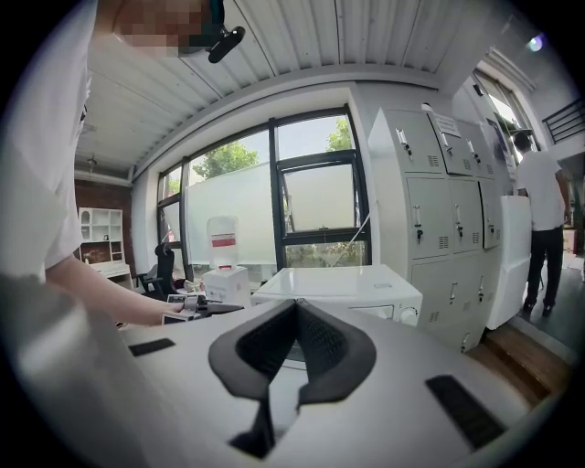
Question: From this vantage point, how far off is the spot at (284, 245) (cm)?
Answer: approximately 151.2 centimetres

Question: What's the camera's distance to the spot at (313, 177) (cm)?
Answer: approximately 152.5 centimetres

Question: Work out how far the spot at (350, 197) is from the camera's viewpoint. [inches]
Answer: approximately 57.8 inches

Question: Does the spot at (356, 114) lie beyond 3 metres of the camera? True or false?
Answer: false

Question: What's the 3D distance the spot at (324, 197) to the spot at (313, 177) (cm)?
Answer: approximately 27.1 centimetres

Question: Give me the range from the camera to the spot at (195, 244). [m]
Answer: approximately 1.951 metres

